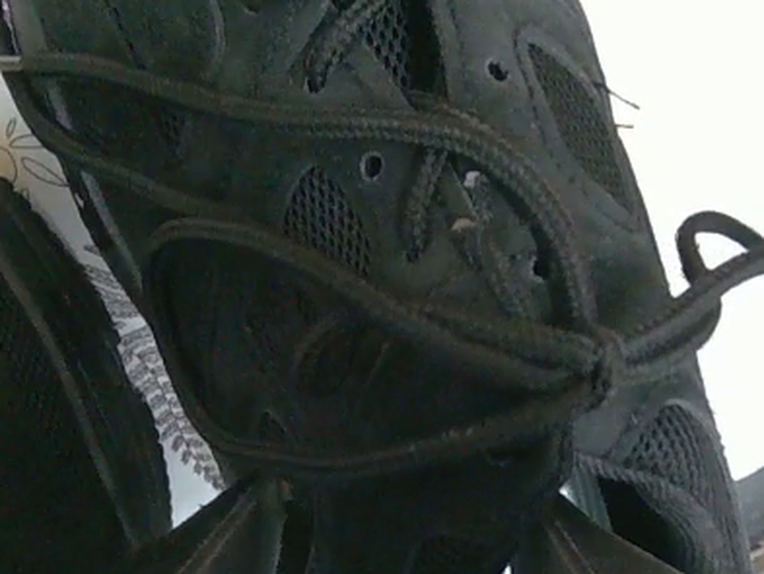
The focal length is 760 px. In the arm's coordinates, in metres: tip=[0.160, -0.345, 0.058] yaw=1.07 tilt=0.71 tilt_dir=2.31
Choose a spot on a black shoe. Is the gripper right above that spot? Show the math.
Black shoe: at (333, 133)
Spot straight below the gripper: (389, 486)
Offset right in the image ≈ -0.015 m
Offset up in the image ≈ 0.063 m
Image right, in the arm's axes = (cos(yaw), sin(yaw)) = (cos(1.07), sin(1.07)) = (0.480, 0.877)
Image up, in the arm's axes = (-sin(yaw), cos(yaw)) = (-0.877, 0.480)
Move = offset right × image right + offset up × image up = -0.015 × (0.480, 0.877) + 0.063 × (-0.877, 0.480) = (-0.062, 0.017) m
Goal = tip + move = (0.160, -0.345) + (-0.062, 0.017) = (0.098, -0.328) m
Distance to move = √((-0.062)² + 0.017²) = 0.064 m
Lined up (within 0.02 m)? 0.064 ≥ 0.02, so no
